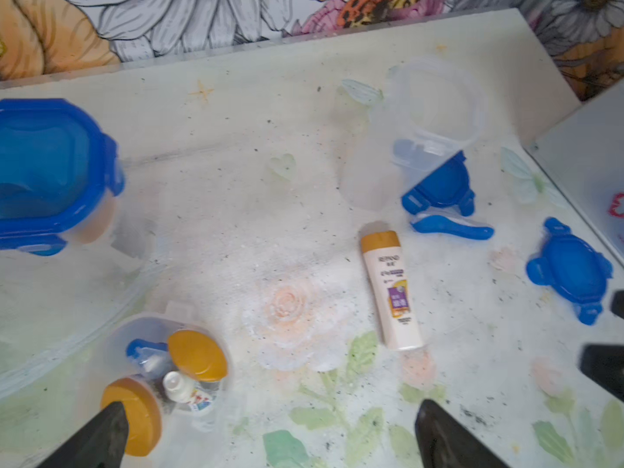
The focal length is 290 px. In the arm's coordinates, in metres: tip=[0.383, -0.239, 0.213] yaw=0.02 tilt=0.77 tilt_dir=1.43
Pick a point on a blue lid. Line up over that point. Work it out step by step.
Blue lid: pixel (29, 173)
Spot straight below the gripper: (244, 370)
Offset right in the picture ≈ -0.129 m
Offset up in the picture ≈ 0.110 m
Picture right, in the arm's axes = (cos(yaw), sin(yaw)) = (cos(0.02), sin(0.02)) = (1.000, 0.020)
Picture up, in the arm's axes = (-sin(yaw), cos(yaw)) = (-0.020, 1.000)
Move = offset right · picture right + offset up · picture up = -0.129 · (1.000, 0.020) + 0.110 · (-0.020, 1.000) = (-0.131, 0.107) m
Goal = tip + move = (0.383, -0.239) + (-0.131, 0.107) = (0.252, -0.132) m
Distance to move = √((-0.131)² + 0.107²) = 0.169 m
Lined up to begin with (within 0.02 m)? 0.169 ≥ 0.02, so no
